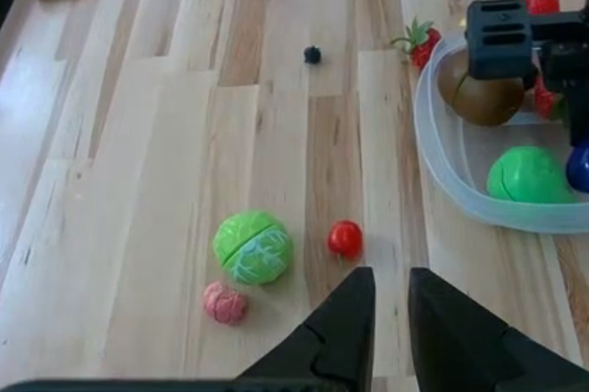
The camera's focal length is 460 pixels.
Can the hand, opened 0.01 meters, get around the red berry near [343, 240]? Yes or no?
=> no
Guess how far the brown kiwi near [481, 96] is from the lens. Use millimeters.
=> 316 millimeters
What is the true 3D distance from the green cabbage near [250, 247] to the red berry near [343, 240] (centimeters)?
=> 6.2 centimeters
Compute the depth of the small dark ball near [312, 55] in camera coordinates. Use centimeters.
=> 39.6 centimeters
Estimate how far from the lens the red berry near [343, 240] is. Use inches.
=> 12.2 inches
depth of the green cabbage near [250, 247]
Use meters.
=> 0.291 meters
